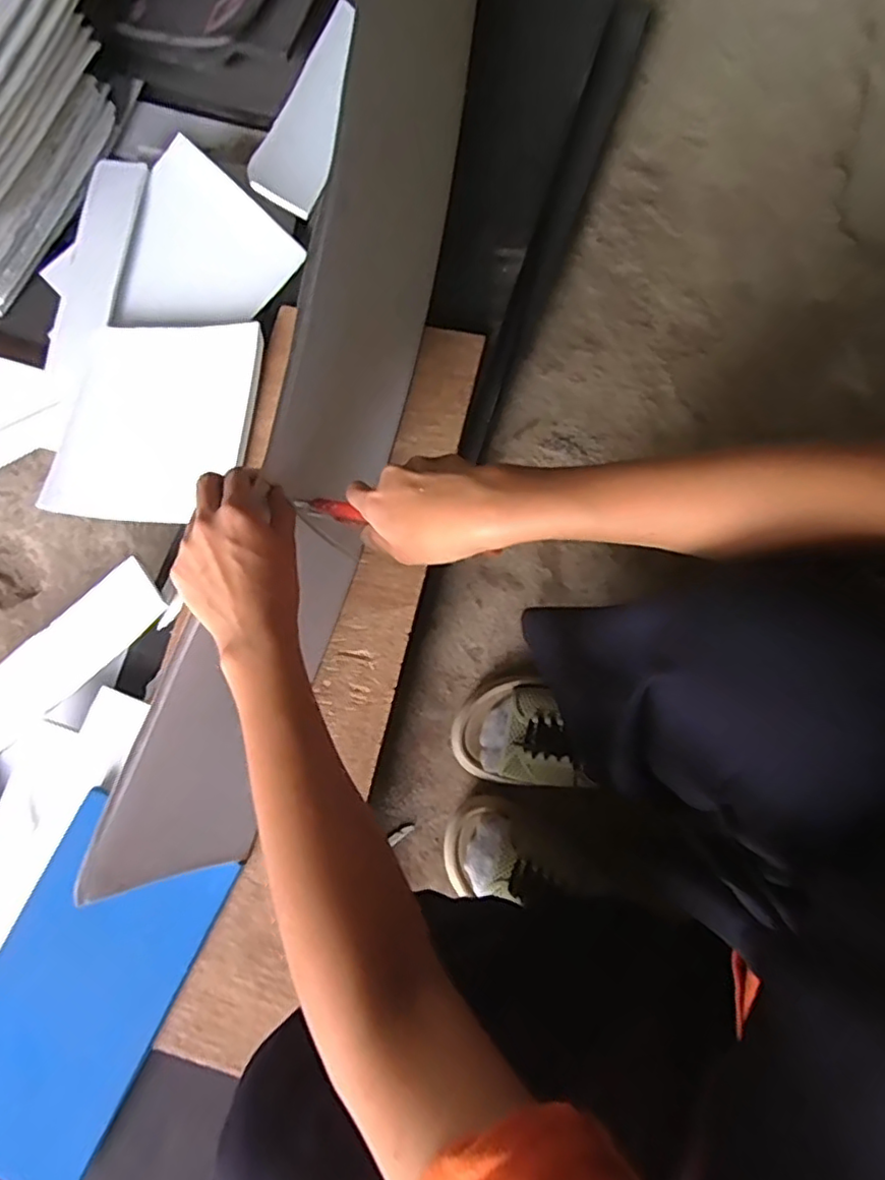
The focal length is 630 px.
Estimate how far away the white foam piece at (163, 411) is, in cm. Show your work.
Edge pixels: (36, 505), (256, 324)
Physical size: about 29.4 cm
Size in the image = sqrt((256 - 36)^2 + (505 - 324)^2) = 285 px
Distance from the camera = focal length * physical size / size in the image = 630 * 29.4 / 285 = 65.0 cm
